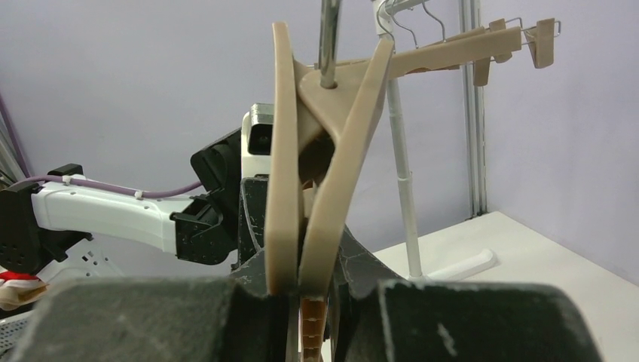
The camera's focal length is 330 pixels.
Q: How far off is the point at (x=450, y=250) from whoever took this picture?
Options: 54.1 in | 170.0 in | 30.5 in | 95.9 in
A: 30.5 in
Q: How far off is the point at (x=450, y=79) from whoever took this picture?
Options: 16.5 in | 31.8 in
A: 31.8 in
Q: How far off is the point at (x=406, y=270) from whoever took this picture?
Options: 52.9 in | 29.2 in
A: 29.2 in
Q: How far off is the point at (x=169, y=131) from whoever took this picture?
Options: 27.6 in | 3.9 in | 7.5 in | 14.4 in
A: 27.6 in
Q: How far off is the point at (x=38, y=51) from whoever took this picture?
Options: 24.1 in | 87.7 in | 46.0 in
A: 24.1 in
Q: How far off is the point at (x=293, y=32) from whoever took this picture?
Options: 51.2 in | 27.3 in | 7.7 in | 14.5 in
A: 27.3 in
